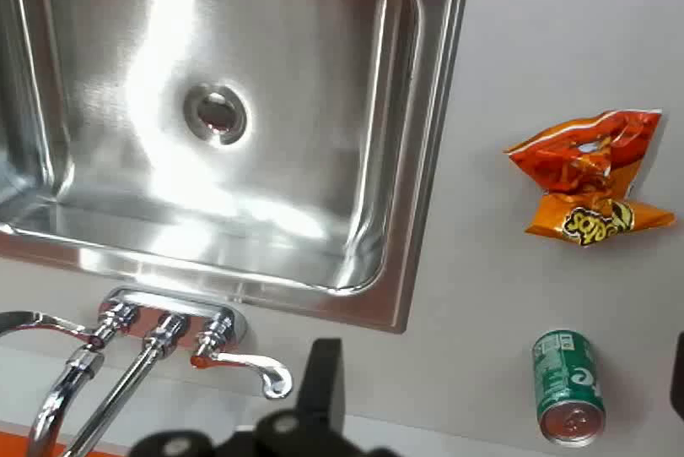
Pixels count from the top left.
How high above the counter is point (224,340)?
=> 27 mm.
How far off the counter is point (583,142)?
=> 39 mm.
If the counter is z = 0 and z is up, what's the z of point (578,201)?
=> 46 mm.
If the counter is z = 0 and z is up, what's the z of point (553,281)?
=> 0 mm.
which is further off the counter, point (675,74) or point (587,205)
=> Point (587,205).
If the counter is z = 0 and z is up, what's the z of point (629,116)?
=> 21 mm.
